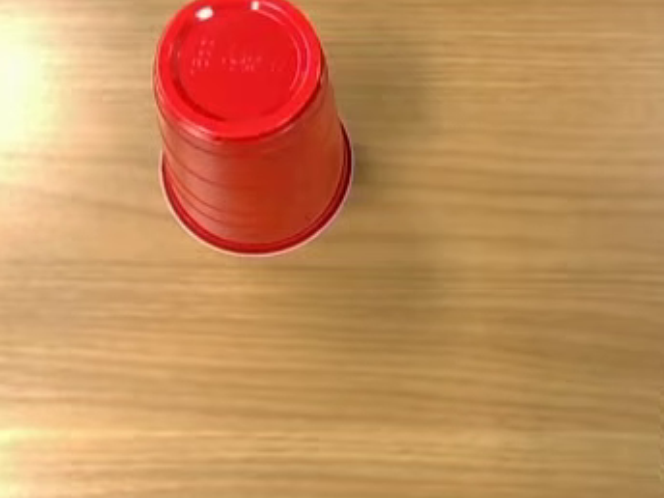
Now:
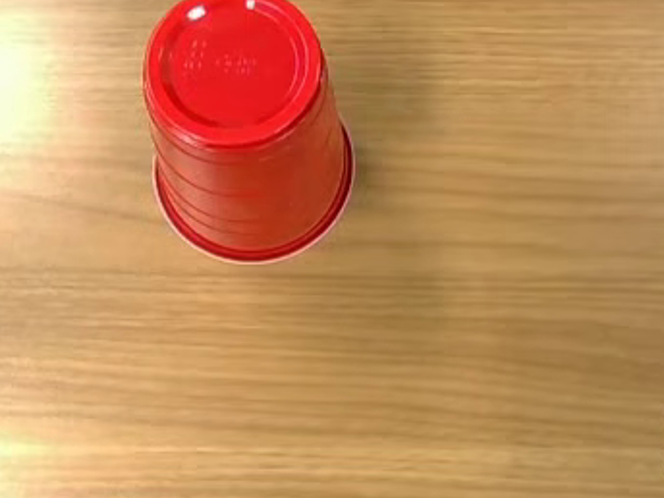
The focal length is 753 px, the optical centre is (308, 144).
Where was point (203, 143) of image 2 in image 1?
[210, 136]
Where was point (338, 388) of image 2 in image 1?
[338, 375]
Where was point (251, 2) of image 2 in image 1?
[256, 4]
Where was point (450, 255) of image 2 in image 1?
[445, 248]
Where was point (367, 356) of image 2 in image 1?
[365, 344]
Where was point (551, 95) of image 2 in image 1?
[541, 96]
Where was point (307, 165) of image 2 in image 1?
[308, 158]
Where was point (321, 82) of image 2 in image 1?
[321, 80]
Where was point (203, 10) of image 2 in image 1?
[211, 11]
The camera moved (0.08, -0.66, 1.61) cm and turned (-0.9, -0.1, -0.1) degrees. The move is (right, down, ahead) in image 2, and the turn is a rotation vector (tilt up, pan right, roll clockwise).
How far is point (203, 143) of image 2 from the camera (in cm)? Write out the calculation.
Same point in image 1: (210, 136)
Lens distortion: small
Without the rotation = (210, 136) rotated by (0.9, 0.1, 0.1) degrees = (211, 124)
Parallax in y = 124 - 143 = -19 px
Pixels from centre = 124 - 144 = -20 px
Depth = (focal length * move down - pixels from centre * move ahead) / parallax = (753 * (-0.66) - (-20) * 1.61) / (-19) = (-496.98 - (-32.2)) / (-19) = -464.78 / (-19) = 24.5 cm
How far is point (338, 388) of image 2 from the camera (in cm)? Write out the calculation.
Same point in image 1: (338, 375)
Lens distortion: small
Without the rotation = (338, 375) rotated by (0.9, 0.1, 0.1) degrees = (339, 362)
Parallax in y = 362 - 388 = -26 px
Pixels from centre = 362 - 144 = 218 px
Depth = (focal length * move down - pixels from centre * move ahead) / parallax = (753 * (-0.66) - 218 * 1.61) / (-26) = (-496.98 - 350.98) / (-26) = -847.96 / (-26) = 32.6 cm
